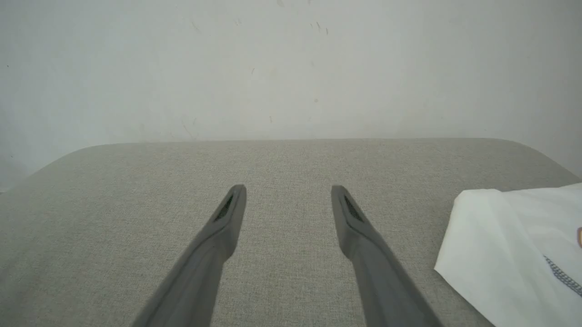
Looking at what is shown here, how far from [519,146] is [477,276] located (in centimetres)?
37.8

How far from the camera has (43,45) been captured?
0.581 meters

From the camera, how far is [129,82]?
61.2 centimetres

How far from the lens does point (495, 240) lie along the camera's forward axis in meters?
0.180

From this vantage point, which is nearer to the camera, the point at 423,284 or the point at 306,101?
the point at 423,284

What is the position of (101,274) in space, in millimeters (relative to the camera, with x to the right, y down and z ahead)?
(-203, 120, 233)

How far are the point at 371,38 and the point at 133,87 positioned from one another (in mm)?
636

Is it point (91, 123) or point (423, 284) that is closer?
point (423, 284)

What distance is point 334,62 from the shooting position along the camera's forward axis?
520 millimetres

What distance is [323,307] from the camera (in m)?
0.192

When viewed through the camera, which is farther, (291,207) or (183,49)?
(183,49)

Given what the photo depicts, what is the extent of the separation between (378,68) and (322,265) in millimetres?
468

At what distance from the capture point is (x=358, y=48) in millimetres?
499

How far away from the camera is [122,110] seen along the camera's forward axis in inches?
26.00

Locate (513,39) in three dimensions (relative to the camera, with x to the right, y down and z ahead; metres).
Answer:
(0.473, -0.262, 0.445)

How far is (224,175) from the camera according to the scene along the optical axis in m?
0.357

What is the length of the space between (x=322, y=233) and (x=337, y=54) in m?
0.426
